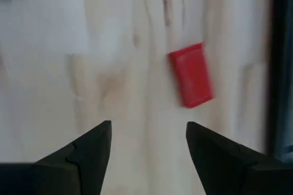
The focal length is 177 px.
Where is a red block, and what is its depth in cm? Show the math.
Location: (192, 74)
Opposite edges: (184, 47), (200, 104)
Span in pixels = √((200 − 184)² + (104 − 47)²) = 59 px
True span ≈ 6.1 cm
Distance from the camera = focal length × true span / span in pixels = 177 × 6.1 / 59 = 18.3 cm
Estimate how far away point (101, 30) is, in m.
0.161
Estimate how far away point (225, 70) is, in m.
0.212
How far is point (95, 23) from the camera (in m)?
0.159
